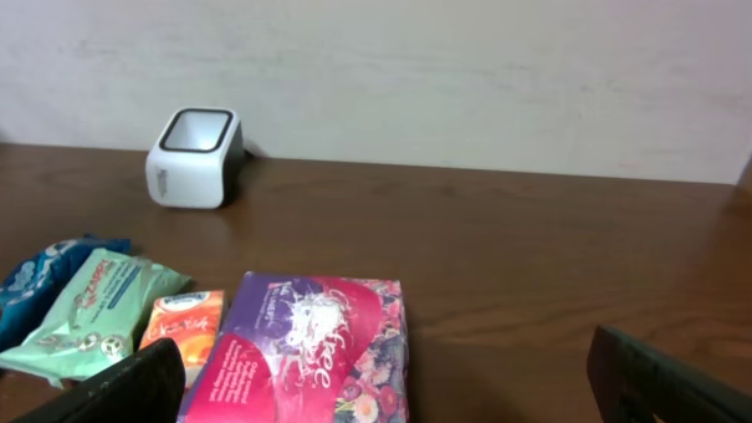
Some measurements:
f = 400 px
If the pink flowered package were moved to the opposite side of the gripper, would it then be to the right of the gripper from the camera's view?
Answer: Yes.
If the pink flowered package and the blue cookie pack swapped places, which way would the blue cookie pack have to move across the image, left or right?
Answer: Right.
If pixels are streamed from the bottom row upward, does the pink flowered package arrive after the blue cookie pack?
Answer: No.
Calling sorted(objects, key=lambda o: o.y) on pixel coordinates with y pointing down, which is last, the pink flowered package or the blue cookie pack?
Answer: The pink flowered package.
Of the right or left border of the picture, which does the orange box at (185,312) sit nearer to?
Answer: Left.
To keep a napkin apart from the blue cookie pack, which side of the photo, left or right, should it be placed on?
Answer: Right.
